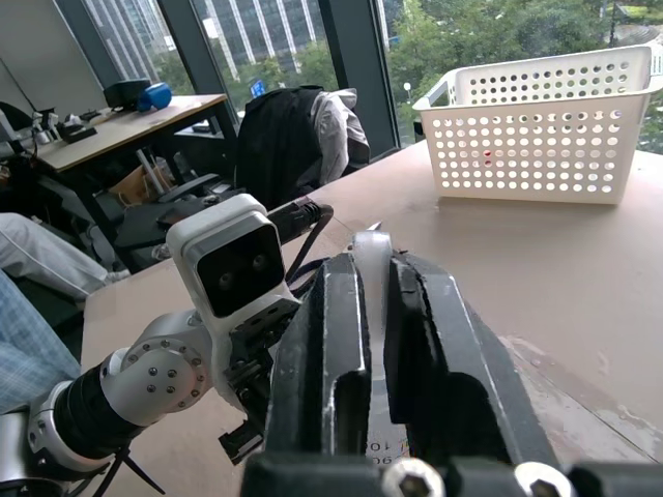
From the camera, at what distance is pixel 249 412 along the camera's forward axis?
0.194 meters

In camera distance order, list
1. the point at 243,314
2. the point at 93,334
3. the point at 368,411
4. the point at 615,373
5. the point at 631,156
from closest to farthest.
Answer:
the point at 368,411 < the point at 243,314 < the point at 615,373 < the point at 631,156 < the point at 93,334

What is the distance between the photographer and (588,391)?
293 millimetres

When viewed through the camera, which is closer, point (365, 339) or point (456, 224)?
point (365, 339)

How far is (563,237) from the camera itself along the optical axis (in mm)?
424

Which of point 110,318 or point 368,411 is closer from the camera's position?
point 368,411

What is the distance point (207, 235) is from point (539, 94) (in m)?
0.512

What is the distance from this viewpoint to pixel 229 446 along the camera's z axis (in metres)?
0.190

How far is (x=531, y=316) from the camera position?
1.182 feet

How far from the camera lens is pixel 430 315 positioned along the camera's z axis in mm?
72

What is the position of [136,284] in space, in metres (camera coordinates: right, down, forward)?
(-0.289, 0.050, 0.645)

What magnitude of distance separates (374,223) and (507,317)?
0.239m

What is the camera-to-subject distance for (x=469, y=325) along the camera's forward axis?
7.0 cm

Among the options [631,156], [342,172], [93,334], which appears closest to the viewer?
[631,156]

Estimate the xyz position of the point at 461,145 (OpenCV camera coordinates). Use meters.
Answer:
(0.162, -0.125, 0.490)

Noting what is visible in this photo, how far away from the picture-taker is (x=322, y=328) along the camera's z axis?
0.068 meters

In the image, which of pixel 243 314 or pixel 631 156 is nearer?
pixel 243 314

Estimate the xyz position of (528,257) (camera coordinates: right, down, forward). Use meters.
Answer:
(0.207, 0.006, 0.419)

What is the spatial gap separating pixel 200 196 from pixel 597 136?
3.773 feet

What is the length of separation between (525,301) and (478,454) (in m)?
0.350

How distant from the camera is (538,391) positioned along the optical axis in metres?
0.305

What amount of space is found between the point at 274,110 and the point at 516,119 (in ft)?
2.752

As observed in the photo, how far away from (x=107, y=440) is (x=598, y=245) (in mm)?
441
